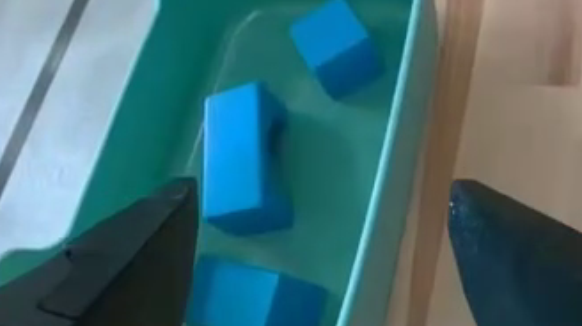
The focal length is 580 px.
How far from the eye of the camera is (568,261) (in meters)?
0.075

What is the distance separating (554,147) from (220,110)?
0.455 feet

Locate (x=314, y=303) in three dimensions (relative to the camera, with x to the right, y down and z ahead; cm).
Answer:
(0.9, 5.6, 23.6)

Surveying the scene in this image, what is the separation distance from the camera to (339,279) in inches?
9.48

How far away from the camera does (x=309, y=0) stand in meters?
0.291

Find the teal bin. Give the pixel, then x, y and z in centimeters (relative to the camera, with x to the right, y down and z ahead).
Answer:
(393, 139), at (3.0, -0.7, 16.9)

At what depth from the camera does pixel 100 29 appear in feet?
5.549

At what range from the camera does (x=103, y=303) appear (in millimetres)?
64

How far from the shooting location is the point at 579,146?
22.1 cm

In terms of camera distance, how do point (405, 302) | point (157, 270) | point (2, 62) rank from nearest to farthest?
point (157, 270) → point (405, 302) → point (2, 62)

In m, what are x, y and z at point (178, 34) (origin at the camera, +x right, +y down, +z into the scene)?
(-0.057, -0.065, 0.285)

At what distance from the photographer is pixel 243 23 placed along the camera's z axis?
0.307 metres

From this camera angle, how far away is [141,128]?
0.273 meters

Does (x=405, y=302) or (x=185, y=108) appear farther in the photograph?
(x=185, y=108)

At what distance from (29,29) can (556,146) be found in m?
1.942

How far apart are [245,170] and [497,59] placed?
11.9cm

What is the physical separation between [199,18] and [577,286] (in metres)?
0.253
